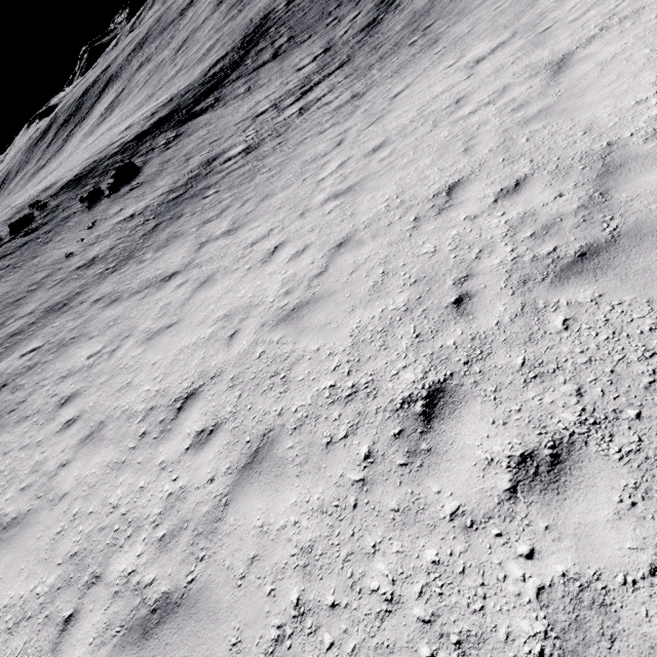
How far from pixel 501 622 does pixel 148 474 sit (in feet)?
15.0

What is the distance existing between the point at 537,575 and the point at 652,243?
3.37 meters

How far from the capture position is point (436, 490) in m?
2.83

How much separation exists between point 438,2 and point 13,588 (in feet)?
75.5

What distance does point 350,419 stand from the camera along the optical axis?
3.72 meters

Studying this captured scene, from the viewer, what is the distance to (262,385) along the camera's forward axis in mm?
4871

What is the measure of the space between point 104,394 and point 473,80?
11814mm

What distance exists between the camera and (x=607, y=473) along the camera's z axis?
238cm

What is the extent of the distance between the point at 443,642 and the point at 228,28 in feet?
162

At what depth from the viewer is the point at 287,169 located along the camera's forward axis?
1196cm

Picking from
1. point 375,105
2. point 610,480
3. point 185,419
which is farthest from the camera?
point 375,105

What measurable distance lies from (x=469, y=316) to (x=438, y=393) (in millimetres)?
1068

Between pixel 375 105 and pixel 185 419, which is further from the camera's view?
pixel 375 105

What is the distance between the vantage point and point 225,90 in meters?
25.1

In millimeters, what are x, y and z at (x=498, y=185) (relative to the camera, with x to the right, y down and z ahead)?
(2731, -2302, 5281)

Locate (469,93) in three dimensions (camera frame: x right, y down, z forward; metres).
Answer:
(3.55, -5.90, 8.26)

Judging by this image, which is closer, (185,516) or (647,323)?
(647,323)

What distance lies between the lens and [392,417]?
3482 mm

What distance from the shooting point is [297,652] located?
2.56m

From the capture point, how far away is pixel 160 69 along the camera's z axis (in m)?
47.2

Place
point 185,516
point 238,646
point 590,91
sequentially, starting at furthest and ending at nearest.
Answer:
1. point 590,91
2. point 185,516
3. point 238,646

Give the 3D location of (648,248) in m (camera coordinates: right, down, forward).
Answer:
(3.26, -0.81, 3.35)

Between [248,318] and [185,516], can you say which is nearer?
[185,516]
